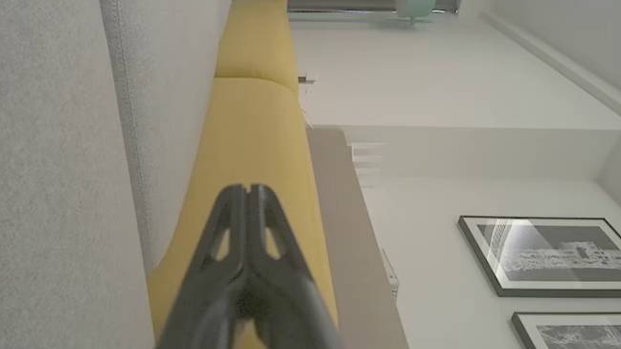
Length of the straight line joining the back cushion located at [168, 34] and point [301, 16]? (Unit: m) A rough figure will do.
3.1 m.
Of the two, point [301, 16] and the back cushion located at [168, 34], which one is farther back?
Point [301, 16].
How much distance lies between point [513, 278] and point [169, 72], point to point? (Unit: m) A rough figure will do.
1.5 m.
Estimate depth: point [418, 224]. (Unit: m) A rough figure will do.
2.0 m.
